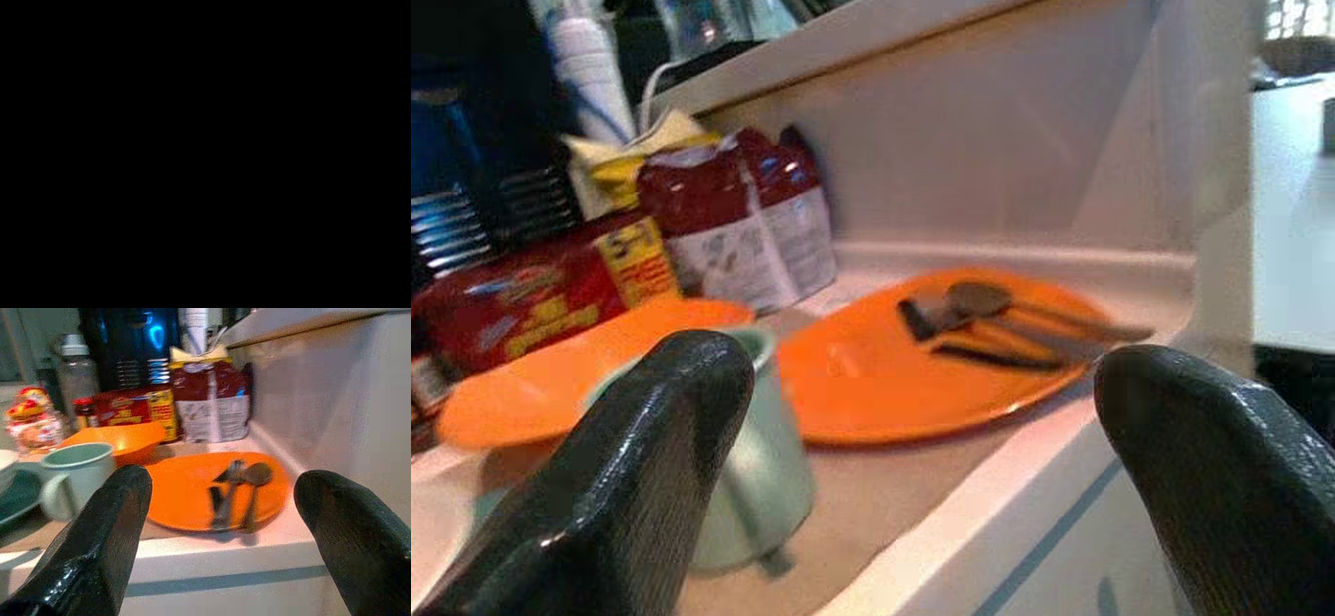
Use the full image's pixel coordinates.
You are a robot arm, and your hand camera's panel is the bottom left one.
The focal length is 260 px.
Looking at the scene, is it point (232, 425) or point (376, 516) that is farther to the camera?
point (232, 425)

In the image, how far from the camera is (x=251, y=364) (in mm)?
539

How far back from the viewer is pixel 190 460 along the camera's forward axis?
16.96 inches

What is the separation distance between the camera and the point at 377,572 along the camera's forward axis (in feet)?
0.20

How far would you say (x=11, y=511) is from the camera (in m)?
0.31

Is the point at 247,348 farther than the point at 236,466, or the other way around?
the point at 247,348

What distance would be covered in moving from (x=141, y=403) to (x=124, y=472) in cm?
48.2

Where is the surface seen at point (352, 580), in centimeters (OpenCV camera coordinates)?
(4.1, 3.4, 7.2)

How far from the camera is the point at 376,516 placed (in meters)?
0.07

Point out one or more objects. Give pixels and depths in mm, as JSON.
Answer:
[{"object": "red packet", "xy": [135, 408], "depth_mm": 545}]

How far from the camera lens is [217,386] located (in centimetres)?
52.1

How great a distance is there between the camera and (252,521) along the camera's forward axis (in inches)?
10.74

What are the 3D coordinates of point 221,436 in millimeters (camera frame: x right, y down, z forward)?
(33, -48, 551)

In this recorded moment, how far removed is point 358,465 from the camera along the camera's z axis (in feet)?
0.72

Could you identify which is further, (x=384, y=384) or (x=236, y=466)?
(x=236, y=466)

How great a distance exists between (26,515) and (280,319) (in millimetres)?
372

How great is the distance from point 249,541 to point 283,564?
40 millimetres

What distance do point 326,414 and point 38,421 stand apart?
22.09 inches
